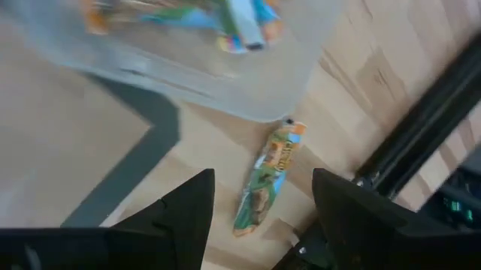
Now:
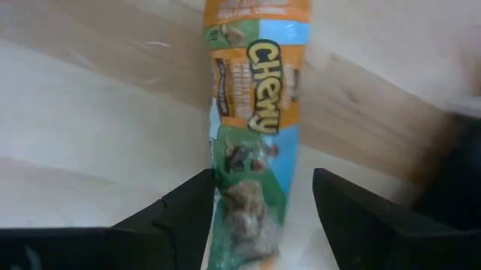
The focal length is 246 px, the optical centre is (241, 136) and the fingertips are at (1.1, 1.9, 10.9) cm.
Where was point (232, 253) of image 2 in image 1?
[249, 218]
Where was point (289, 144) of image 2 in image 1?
[285, 176]
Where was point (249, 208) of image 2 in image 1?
[262, 199]
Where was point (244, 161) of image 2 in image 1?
[265, 179]
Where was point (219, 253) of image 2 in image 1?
[242, 218]
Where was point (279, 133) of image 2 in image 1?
[282, 171]
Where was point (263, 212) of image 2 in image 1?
[266, 202]
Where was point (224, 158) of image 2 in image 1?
[259, 177]
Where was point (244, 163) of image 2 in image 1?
[265, 180]
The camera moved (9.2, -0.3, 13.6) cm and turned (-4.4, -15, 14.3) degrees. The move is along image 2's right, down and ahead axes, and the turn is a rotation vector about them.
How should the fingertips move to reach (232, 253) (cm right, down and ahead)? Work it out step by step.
Match in image 1: (249, 218)
Lens distortion: small
Without the rotation = (249, 218) rotated by (4.4, 15, -14.3) degrees = (333, 189)
Shift in x = 333 - 232 = 101 px
Pixels from centre = 333 - 241 = 92 px
Depth = (focal length * move right - pixels from centre * move ahead) / shift = (246 * 9.2 - 92 * 13.6) / 101 = (2263.2 - 1251.2) / 101 = 1012 / 101 = 10.0 cm
Right of the camera = (x - centre x) * depth / focal length = (232 - 241) * 10.0 / 246 = -0.4 cm
Down from the camera = (y - centre y) * depth / focal length = (253 - 136) * 10.0 / 246 = 4.8 cm
From the fingertips = (right, down, depth) - fingertips = (-0.4, 4.8, 10.0) - (1.1, 1.9, 10.9) = (-1.5, 2.9, -0.9) cm
Would closing now pinch that exact spot? no
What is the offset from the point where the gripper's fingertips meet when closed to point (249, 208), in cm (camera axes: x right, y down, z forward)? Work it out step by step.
Match in image 1: (262, 199)
Lens distortion: small
Without the rotation = (262, 199) rotated by (4.4, 15, -14.3) degrees = (342, 167)
Shift in x = 342 - 249 = 93 px
Pixels from centre = 342 - 241 = 101 px
Depth = (focal length * move right - pixels from centre * move ahead) / shift = (246 * 9.2 - 101 * 13.6) / 93 = (2263.2 - 1373.6) / 93 = 889.6 / 93 = 9.6 cm
Right of the camera = (x - centre x) * depth / focal length = (249 - 241) * 9.6 / 246 = 0.3 cm
Down from the camera = (y - centre y) * depth / focal length = (208 - 136) * 9.6 / 246 = 2.8 cm
From the fingertips = (right, down, depth) - fingertips = (0.3, 2.8, 9.6) - (1.1, 1.9, 10.9) = (-0.8, 0.9, -1.3) cm
Would closing now pinch that exact spot? yes
